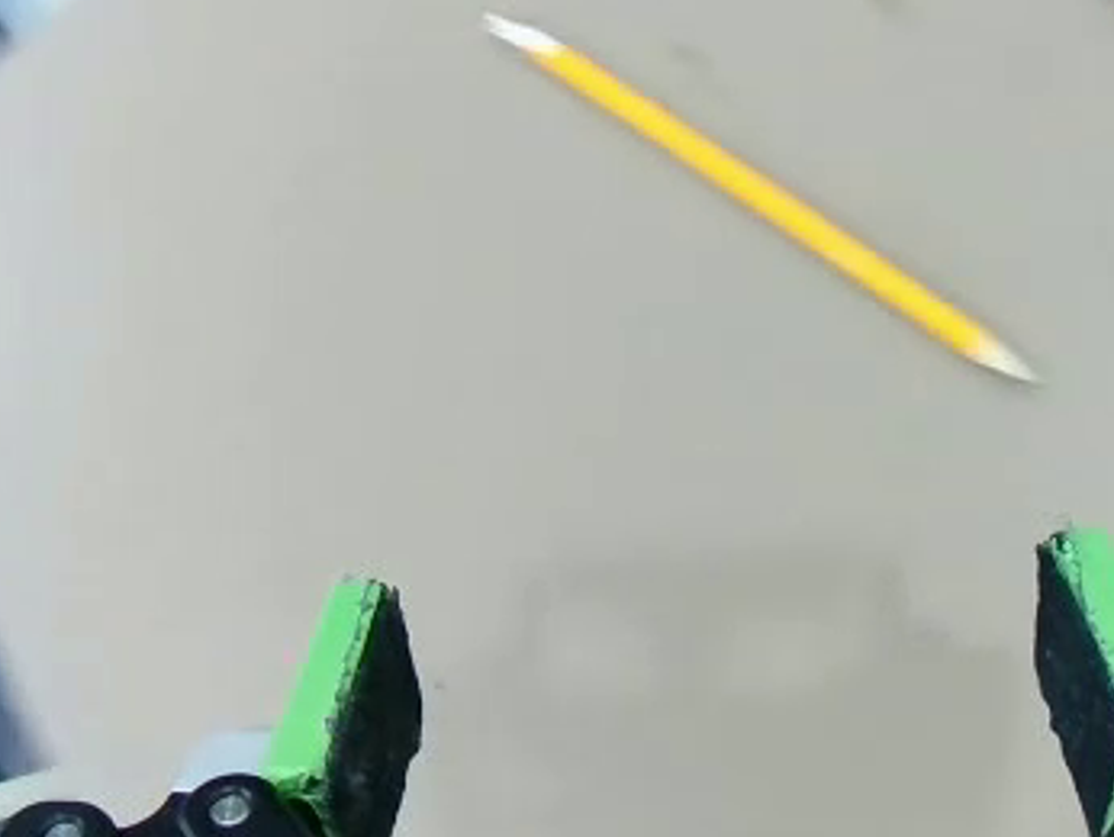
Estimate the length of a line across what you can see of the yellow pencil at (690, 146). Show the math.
Physical span: about 18.6 cm
Opposite edges: (500, 16), (1034, 382)
Span in pixels = sqrt((1034 - 500)^2 + (382 - 16)^2) = 647 px
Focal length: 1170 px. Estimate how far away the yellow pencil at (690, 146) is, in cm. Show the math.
Distance = focal length * physical span / span in pixels = 1170 * 18.6 / 647 = 33.6 cm
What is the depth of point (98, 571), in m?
0.351
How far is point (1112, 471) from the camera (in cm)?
28.5
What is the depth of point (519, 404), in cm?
32.6
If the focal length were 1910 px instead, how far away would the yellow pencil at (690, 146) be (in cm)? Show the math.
Distance = focal length * physical span / span in pixels = 1910 * 18.6 / 647 = 54.9 cm
